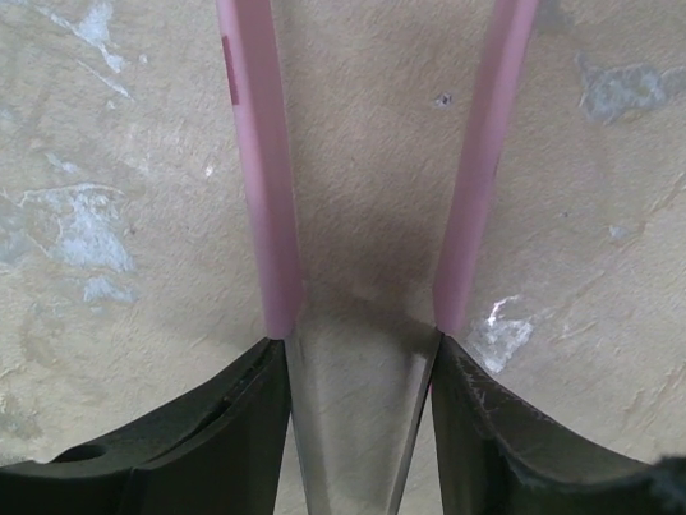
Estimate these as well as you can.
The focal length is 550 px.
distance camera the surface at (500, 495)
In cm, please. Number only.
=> 6.2
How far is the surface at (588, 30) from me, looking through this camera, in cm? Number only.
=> 11.5
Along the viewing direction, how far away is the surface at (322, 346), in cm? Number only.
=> 15.3
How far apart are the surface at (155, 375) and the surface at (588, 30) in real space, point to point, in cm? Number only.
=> 14.4
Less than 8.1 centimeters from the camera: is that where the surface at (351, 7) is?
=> No.
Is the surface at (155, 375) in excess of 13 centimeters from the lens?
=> Yes.
